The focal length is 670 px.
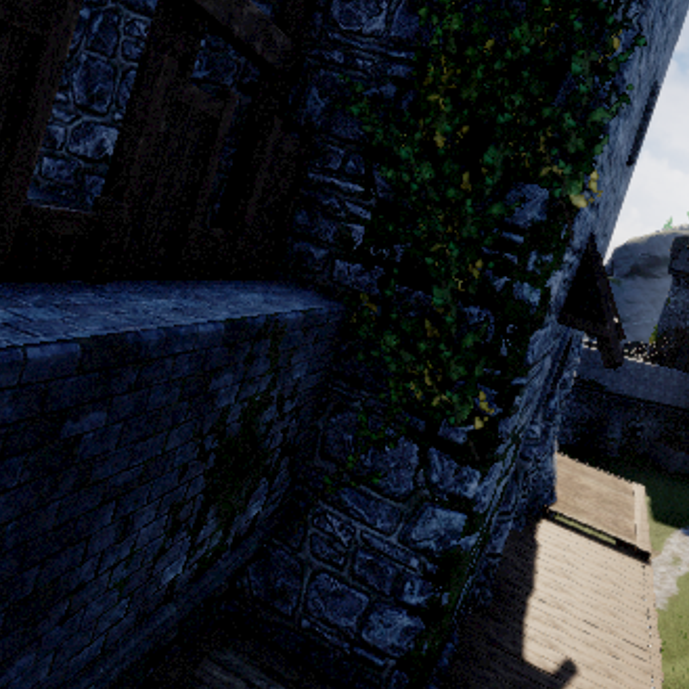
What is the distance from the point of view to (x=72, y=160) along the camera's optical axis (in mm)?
9336

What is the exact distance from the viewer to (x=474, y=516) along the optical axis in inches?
304

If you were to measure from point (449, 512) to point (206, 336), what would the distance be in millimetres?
3980

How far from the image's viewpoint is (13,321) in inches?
141

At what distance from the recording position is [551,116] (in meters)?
6.69

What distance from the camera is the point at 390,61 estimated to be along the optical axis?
293 inches

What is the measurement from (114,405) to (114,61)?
665 centimetres

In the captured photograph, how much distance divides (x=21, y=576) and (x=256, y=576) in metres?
4.92

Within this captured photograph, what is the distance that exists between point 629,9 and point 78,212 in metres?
5.77

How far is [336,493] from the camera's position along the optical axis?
8.08m

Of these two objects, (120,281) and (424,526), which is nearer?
(120,281)

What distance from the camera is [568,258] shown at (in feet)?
24.3

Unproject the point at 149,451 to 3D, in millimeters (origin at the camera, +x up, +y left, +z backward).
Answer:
(-672, 1265, -4706)

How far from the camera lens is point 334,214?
7.86 metres

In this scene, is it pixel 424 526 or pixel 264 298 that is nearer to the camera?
pixel 264 298

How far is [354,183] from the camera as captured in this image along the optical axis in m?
7.72

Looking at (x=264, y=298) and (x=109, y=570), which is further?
(x=264, y=298)

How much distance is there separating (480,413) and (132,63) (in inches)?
252

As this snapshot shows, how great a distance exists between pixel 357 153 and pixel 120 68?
3704mm

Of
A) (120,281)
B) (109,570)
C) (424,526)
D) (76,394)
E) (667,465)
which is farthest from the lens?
(667,465)

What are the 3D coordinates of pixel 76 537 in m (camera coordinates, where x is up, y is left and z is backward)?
(-1.10, 1.55, -4.29)

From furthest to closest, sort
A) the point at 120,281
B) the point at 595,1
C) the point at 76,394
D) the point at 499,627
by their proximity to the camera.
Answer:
1. the point at 499,627
2. the point at 595,1
3. the point at 120,281
4. the point at 76,394

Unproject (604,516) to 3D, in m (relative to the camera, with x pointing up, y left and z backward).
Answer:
(-3.90, -6.06, -15.63)
